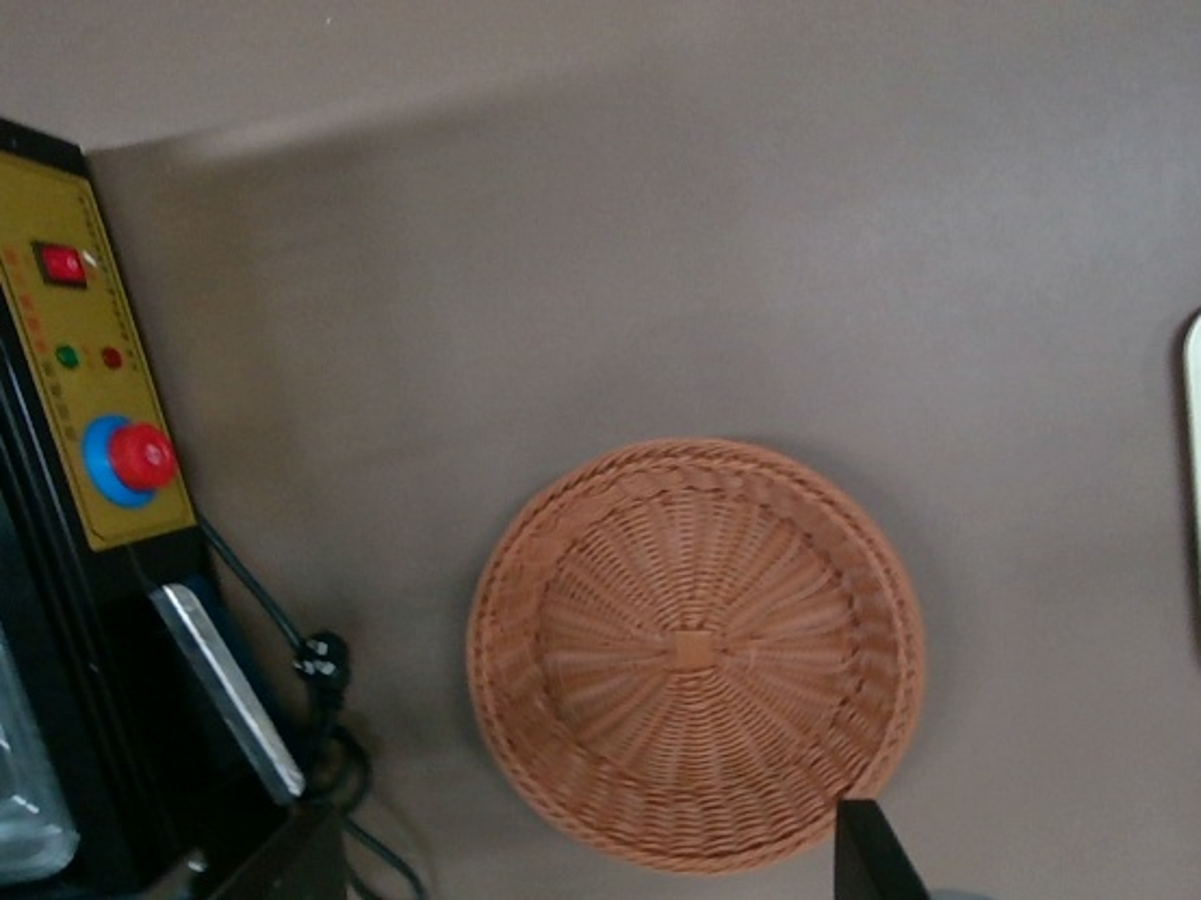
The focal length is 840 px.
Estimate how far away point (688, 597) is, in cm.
57.4
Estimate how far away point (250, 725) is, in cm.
51.6
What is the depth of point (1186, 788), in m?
0.593
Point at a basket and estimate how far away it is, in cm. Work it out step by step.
Position in the image: (696, 638)
Edge pixels: (469, 657), (922, 657)
Size in the image = 922 - 469 = 453 px
Physical size ~ 28.5 cm
Depth = focal length * physical size / size in the image = 840 * 28.5 / 453 = 52.8 cm
